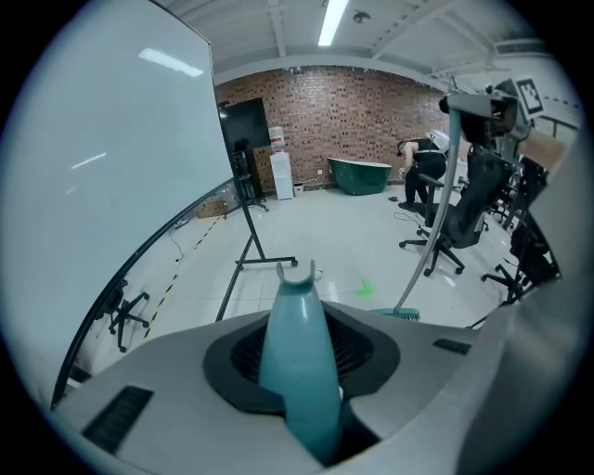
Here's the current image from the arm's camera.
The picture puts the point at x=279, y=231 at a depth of 1.71 meters.
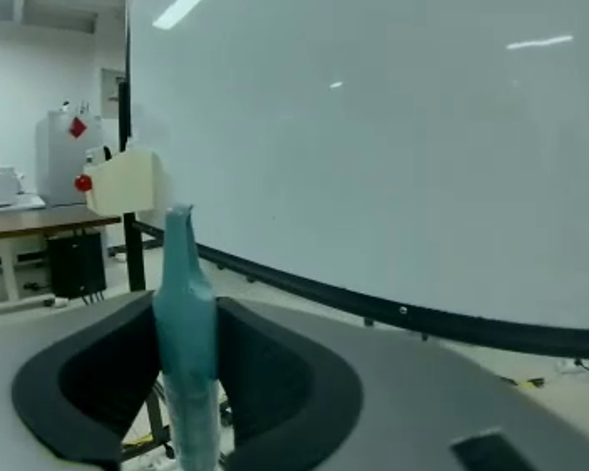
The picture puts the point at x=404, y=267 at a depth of 0.20 meters.
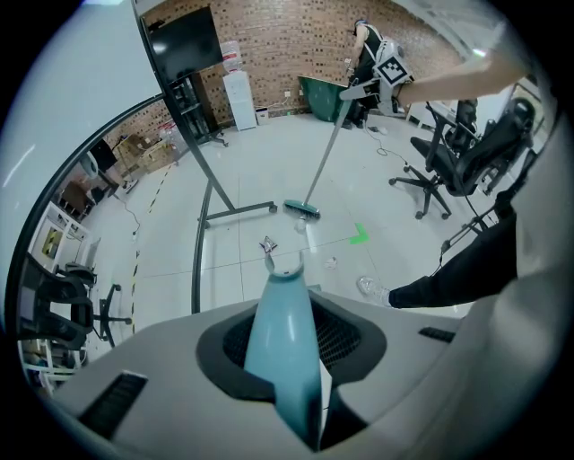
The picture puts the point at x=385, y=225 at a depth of 0.84 meters.
